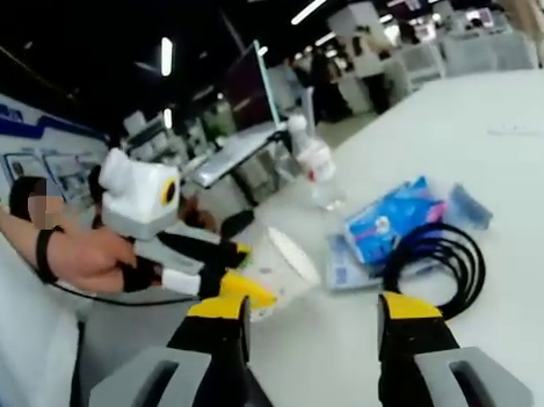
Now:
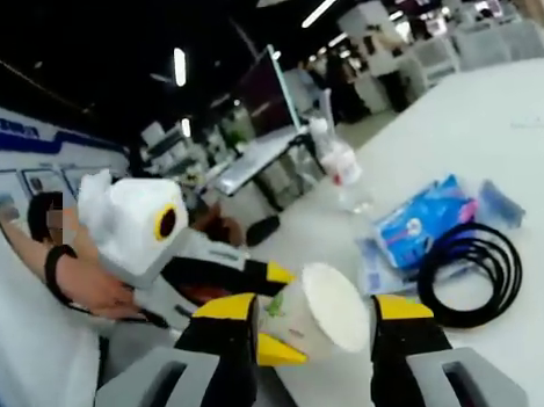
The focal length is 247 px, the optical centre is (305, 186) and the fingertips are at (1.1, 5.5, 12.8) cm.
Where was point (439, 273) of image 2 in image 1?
[404, 269]
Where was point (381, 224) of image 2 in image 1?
[350, 220]
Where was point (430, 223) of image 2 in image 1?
[399, 221]
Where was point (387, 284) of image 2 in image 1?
[354, 279]
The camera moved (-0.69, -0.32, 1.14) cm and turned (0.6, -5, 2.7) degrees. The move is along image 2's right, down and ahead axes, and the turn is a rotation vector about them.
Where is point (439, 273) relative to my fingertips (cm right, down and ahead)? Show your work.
Same point in image 1: (404, 269)
Lens distortion: too large to triangulate
Depth by eye: about 22.2 cm
Right of the camera: about 14.1 cm
Down from the camera: about 9.1 cm
Offset = (right, down, depth) - fingertips = (14.1, 9.1, 22.2) - (1.1, 5.5, 12.8) = (13.0, 3.6, 9.4) cm
Would the fingertips close on that exact spot? no
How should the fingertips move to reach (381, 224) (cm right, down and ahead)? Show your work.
Same point in image 1: (350, 220)
Lens distortion: small
Without the rotation = (350, 220) rotated by (-0.6, 5, -2.7) degrees = (374, 221)
Parallax in x = 374 - 381 = -7 px, too small to triangulate
Depth by eye: about 33.4 cm
Right of the camera: about 10.6 cm
Down from the camera: about 5.3 cm
Offset = (right, down, depth) - fingertips = (10.6, 5.3, 33.4) - (1.1, 5.5, 12.8) = (9.5, -0.2, 20.6) cm
Would the fingertips close on that exact spot? no
